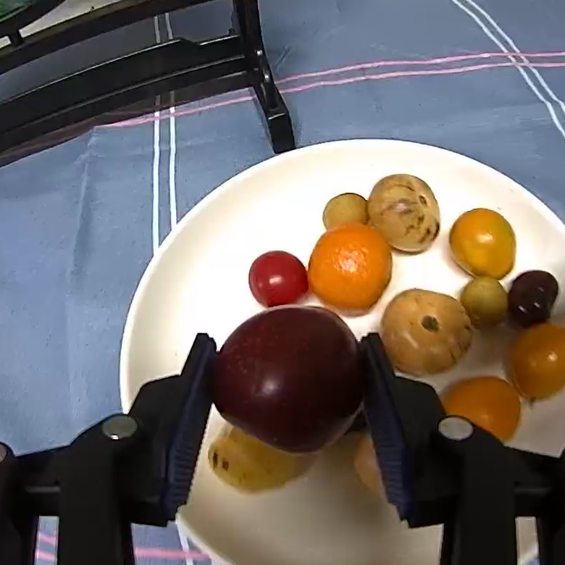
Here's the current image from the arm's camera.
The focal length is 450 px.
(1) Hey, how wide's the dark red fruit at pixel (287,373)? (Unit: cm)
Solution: approximately 4 cm
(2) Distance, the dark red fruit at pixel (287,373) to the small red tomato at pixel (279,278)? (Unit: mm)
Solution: approximately 128 mm
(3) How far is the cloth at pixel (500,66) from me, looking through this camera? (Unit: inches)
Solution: approximately 13 in
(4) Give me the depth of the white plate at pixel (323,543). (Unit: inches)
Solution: approximately 7 in
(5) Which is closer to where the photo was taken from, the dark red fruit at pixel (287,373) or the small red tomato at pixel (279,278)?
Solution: the dark red fruit
